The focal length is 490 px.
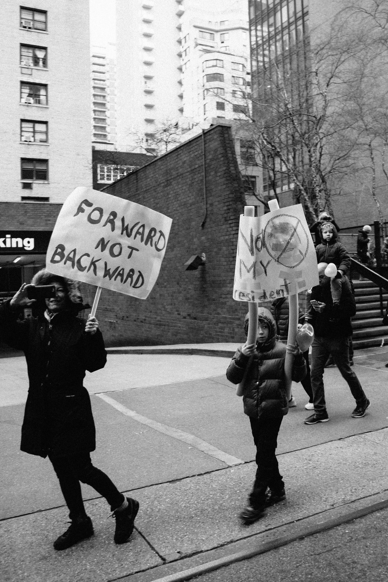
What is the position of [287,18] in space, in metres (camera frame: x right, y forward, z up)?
(4.71, 24.92, 13.76)

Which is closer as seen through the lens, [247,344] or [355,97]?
[247,344]

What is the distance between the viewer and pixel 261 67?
53.5 ft

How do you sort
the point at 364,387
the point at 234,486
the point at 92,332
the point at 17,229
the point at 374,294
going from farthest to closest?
the point at 17,229 → the point at 374,294 → the point at 364,387 → the point at 234,486 → the point at 92,332

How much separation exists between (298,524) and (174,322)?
9.94m

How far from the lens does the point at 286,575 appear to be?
2.74 m

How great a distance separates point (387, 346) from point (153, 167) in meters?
8.23

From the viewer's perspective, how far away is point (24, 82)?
115ft

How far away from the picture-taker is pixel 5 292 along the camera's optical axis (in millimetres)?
24594

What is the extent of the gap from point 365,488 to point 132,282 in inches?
93.3

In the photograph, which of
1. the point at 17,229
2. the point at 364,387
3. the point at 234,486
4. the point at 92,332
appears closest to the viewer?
the point at 92,332

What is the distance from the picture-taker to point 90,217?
326cm

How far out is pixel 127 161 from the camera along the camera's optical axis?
1494 inches

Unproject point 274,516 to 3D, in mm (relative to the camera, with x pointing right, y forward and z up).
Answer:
(554, 3396, -1548)

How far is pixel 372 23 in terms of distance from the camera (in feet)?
54.2

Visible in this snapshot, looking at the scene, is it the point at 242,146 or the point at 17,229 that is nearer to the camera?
the point at 242,146

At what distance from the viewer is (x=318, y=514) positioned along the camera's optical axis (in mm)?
3402

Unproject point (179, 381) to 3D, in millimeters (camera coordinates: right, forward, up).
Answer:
(-220, 7652, -1403)

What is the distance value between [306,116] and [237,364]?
13.4 m

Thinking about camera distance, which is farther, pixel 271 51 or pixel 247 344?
pixel 271 51

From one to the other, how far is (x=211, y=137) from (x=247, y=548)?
10.0 metres

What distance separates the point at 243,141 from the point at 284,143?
6.71 feet

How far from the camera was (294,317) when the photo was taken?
3.35 metres
